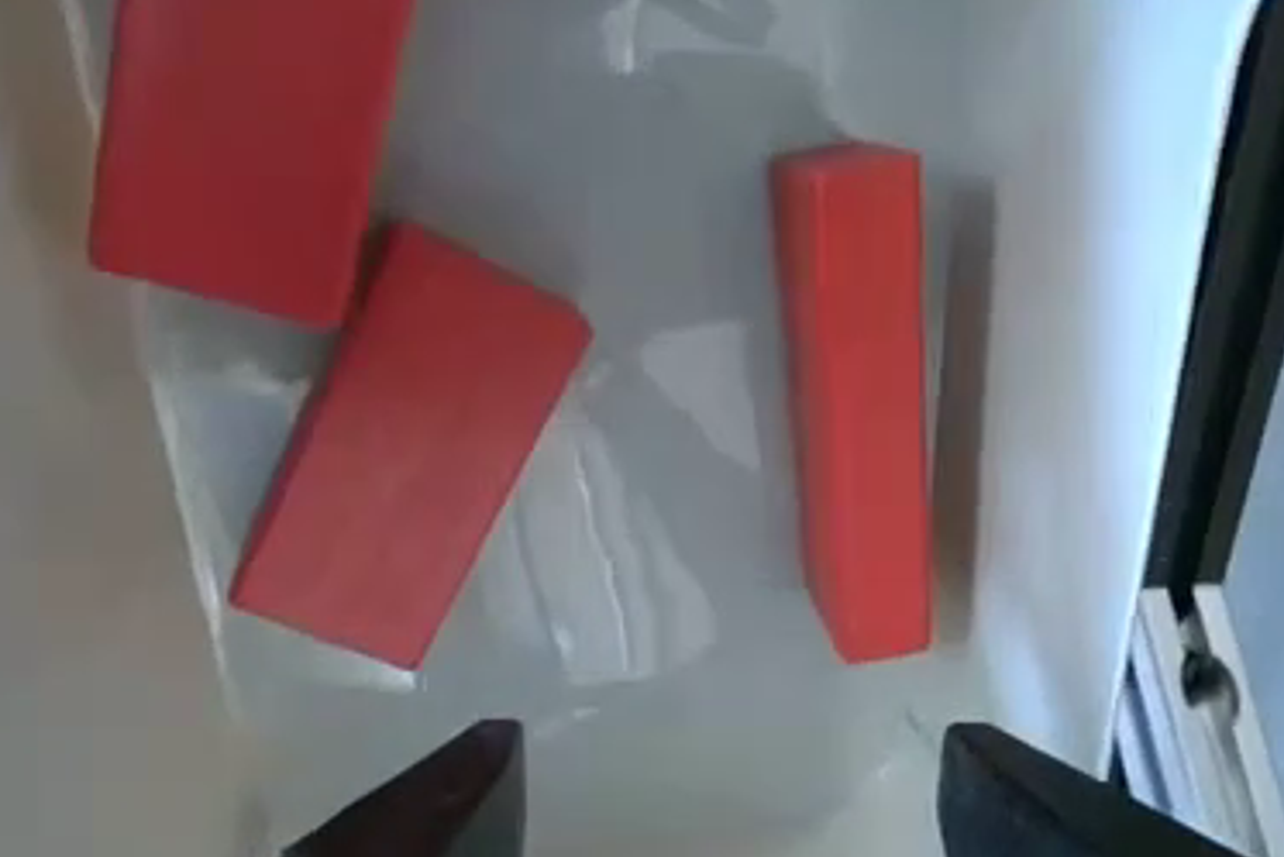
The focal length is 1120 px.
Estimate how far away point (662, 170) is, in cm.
16.5
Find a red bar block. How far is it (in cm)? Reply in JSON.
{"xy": [462, 345], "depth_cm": 15.6}
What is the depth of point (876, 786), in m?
0.20
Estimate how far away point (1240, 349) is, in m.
0.20
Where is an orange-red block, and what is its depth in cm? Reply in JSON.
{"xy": [256, 36], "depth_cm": 12.1}
